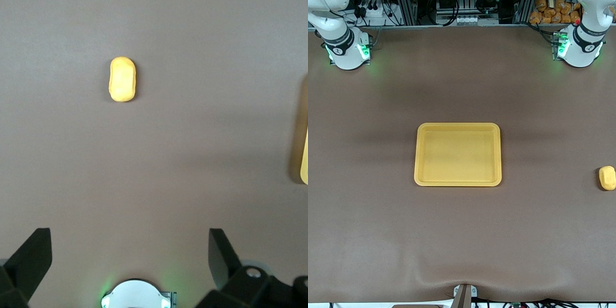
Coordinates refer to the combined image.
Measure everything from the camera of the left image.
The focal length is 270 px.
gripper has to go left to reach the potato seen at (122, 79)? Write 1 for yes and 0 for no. 1
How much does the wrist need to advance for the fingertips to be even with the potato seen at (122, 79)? Approximately 15.7 inches.
